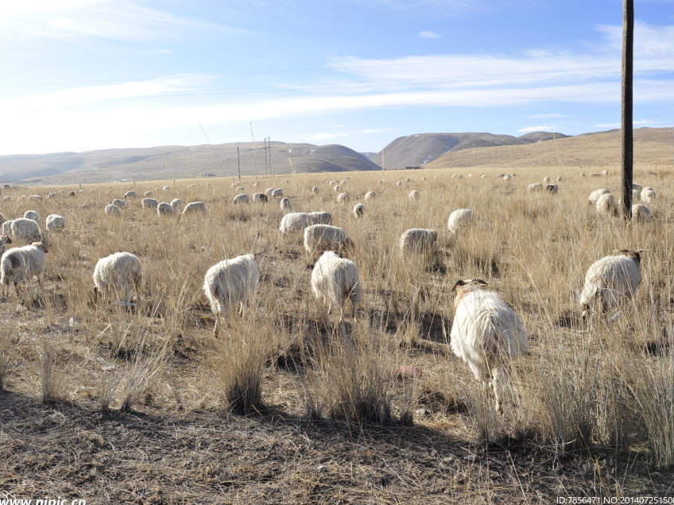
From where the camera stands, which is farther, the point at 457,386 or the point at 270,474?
the point at 457,386

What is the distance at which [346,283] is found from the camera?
5594 millimetres

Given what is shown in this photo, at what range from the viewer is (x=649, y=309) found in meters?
5.29

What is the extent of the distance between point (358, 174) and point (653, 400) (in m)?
53.0

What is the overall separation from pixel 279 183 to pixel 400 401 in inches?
1365

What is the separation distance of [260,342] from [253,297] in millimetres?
435

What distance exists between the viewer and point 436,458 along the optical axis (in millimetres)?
2790

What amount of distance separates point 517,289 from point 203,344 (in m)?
4.47

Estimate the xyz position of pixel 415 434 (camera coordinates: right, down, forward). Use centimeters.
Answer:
(53, 123, 305)

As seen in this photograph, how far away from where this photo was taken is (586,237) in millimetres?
7408

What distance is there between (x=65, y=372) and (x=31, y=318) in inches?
110

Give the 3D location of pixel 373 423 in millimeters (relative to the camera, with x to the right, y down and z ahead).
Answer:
(256, 1196, 3144)

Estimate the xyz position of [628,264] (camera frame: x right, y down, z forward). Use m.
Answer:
(3.43, 0.13, 5.36)

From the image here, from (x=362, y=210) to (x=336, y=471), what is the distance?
11066 millimetres

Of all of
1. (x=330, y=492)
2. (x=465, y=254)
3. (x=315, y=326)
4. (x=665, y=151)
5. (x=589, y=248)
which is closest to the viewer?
(x=330, y=492)

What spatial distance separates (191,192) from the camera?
2889cm

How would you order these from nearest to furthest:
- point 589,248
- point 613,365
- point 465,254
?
1. point 613,365
2. point 589,248
3. point 465,254

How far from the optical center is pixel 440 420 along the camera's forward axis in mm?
3374

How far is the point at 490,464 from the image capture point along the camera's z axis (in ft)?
8.88

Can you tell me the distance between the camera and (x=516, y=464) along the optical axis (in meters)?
2.71

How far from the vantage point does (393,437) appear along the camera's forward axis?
9.84 feet

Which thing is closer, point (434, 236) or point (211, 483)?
point (211, 483)
